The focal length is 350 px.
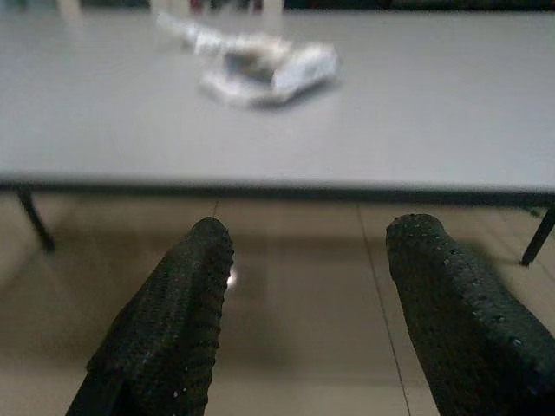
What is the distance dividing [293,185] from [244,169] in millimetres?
40

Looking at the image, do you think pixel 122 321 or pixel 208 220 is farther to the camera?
pixel 208 220

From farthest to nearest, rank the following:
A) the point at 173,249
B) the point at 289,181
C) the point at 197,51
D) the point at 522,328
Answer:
1. the point at 197,51
2. the point at 289,181
3. the point at 173,249
4. the point at 522,328

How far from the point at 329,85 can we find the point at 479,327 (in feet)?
1.20

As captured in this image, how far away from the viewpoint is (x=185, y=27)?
1.568 feet

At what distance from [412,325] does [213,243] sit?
0.05m

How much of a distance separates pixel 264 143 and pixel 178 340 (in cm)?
24.0

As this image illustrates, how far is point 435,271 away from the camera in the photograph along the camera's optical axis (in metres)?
0.07

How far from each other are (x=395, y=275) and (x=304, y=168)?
0.562 ft

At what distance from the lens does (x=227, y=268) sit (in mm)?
99

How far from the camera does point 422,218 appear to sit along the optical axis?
0.10m

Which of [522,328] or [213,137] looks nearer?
[522,328]

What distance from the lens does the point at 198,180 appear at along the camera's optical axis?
9.83 inches

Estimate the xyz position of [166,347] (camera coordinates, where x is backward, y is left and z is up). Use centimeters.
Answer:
(-5.8, 1.9, -2.3)

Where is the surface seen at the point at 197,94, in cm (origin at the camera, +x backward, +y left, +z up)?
(-36.2, 8.6, 11.9)

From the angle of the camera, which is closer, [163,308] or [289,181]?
[163,308]

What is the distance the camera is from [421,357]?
82mm

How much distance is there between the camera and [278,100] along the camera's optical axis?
32.9cm

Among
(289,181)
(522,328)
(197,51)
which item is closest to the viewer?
(522,328)

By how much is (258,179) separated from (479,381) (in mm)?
202

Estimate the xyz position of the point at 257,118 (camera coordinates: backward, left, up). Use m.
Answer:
(-0.321, 0.022, 0.083)

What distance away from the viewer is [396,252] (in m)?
0.10

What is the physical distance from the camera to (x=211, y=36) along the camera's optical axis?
46.5cm
